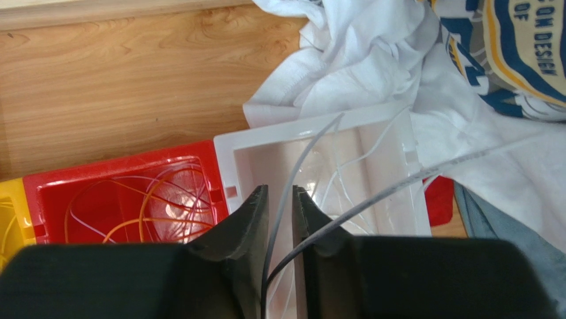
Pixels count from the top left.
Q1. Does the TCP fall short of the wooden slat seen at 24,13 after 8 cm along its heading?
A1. yes

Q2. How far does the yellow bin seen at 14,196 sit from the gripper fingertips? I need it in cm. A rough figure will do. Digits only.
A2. 17

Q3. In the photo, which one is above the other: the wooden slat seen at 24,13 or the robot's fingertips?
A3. the wooden slat seen at 24,13

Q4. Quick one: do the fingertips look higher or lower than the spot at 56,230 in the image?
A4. higher

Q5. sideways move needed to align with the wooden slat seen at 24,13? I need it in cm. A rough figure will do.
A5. left by 20

